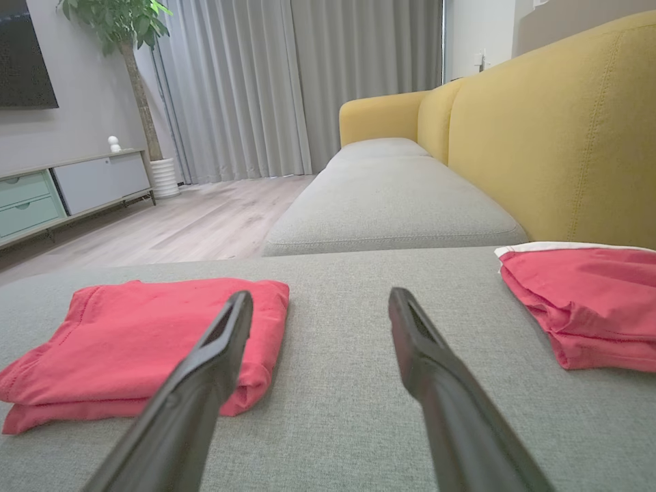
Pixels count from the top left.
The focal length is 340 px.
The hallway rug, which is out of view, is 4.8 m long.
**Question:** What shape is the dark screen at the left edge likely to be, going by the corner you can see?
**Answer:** Rectangular

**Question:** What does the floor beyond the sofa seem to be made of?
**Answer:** It seems to be made of pale wood or wood-look planks.

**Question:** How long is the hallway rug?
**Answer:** The hallway rug is 4.8 m long.

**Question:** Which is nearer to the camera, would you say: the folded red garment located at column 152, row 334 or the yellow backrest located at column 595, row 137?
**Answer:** folded red garment

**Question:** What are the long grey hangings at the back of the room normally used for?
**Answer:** Covering a window and blocking light

